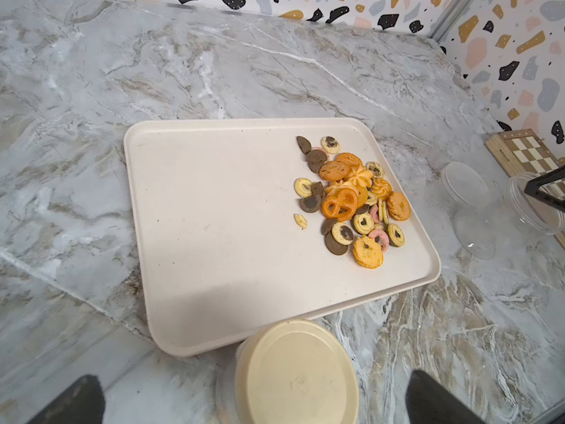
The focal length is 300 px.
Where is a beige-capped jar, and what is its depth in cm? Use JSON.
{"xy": [297, 389], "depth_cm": 19.3}
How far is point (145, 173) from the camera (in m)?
0.35
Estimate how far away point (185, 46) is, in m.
0.48
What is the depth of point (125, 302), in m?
0.29
